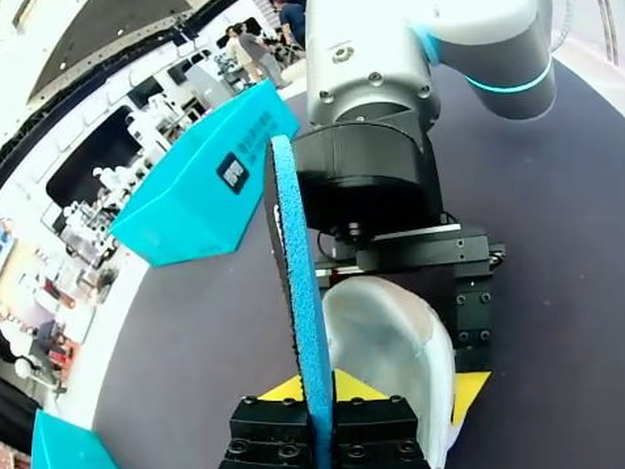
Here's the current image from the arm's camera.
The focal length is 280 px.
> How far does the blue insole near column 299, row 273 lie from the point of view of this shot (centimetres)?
About 8.0 centimeters.
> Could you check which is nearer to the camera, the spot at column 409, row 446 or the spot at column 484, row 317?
The spot at column 409, row 446.
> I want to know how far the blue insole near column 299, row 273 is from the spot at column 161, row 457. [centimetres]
About 35.9 centimeters.
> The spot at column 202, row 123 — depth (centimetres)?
About 66.4 centimeters.
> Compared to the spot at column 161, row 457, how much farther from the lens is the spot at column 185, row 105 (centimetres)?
About 545.7 centimeters.
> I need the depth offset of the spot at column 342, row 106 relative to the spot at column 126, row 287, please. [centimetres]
About -260.8 centimeters.
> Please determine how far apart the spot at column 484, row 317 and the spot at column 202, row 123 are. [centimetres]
About 75.0 centimeters.
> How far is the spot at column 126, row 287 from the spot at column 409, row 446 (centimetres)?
About 358.7 centimeters.
